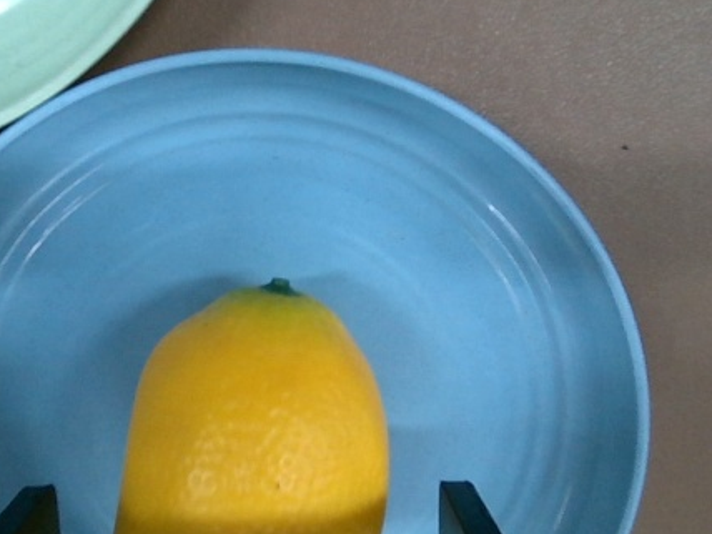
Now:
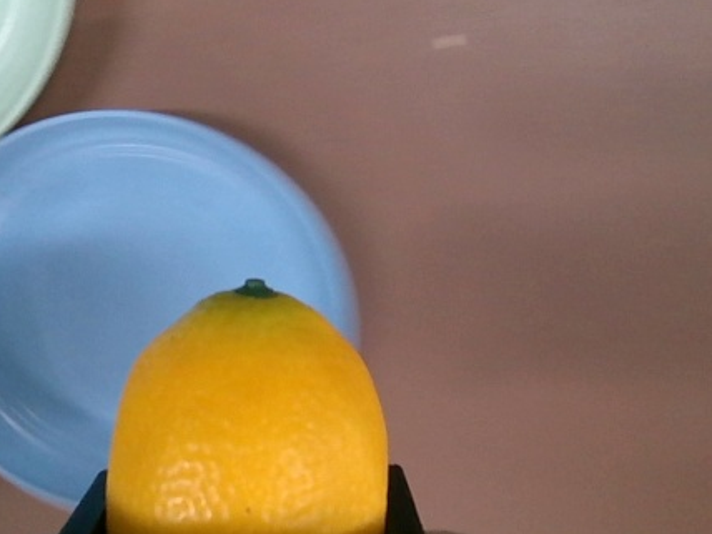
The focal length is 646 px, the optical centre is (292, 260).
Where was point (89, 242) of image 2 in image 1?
[184, 281]
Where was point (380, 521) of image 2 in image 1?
on the gripper
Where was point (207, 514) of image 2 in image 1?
moved
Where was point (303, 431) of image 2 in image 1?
moved
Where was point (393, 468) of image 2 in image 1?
on the gripper
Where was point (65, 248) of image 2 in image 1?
[145, 289]
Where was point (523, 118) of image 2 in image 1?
out of view
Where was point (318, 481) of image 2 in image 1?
moved
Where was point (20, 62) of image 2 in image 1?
out of view
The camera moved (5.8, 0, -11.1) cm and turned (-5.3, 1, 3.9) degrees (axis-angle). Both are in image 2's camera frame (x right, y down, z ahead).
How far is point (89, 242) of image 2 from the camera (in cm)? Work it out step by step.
Match in image 1: (184, 281)
Lens distortion: small
With the camera's turn undone = (184, 281) rotated by (5.3, -1, -3.9) degrees = (172, 229)
Shift in x = 172 − 89 = 83 px
Pixels from centre = 172 − 292 = -120 px
Depth = (focal length × move right − pixels from centre × move ahead) / shift = (646 × 5.8 − (-120) × (-11.1)) / 83 = (3746.8 − 1332) / 83 = 2414.8 / 83 = 29.1 cm
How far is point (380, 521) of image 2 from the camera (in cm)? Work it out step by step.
Match in image 1: it moves with the camera, so can't triangulate
Depth ≈ 12.4 cm
